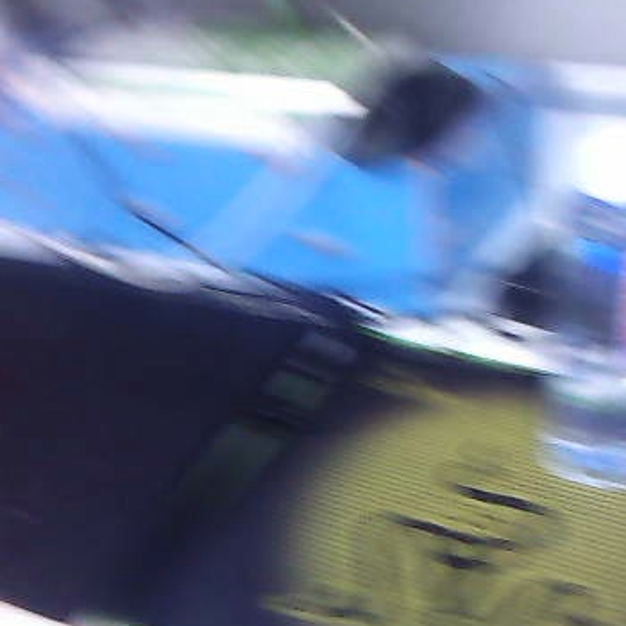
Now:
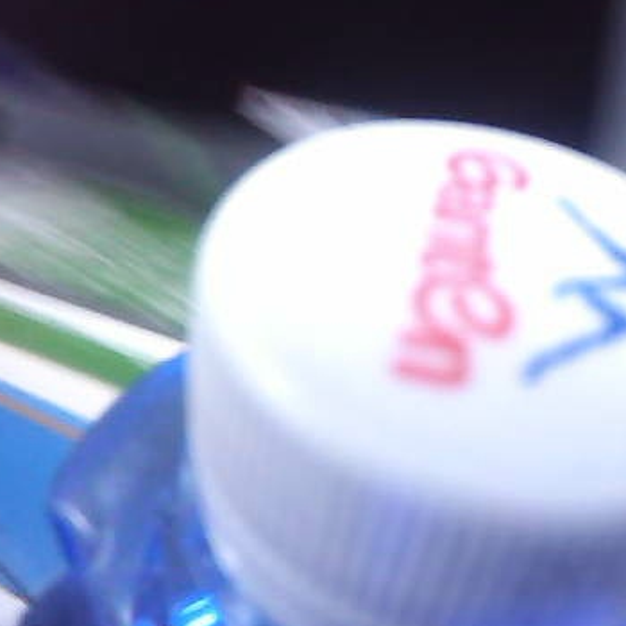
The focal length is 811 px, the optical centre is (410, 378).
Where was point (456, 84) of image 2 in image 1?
out of view
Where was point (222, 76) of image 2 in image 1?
out of view
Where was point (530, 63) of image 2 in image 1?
out of view
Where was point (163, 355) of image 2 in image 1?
[247, 81]
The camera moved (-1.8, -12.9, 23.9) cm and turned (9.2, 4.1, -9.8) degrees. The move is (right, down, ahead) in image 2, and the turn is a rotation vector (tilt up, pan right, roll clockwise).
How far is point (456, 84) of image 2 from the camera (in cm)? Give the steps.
In image 1: out of view, so can't triangulate
Estimated depth: about 31.5 cm
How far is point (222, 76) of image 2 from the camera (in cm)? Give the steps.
In image 1: out of view, so can't triangulate
Estimated depth: about 35.5 cm
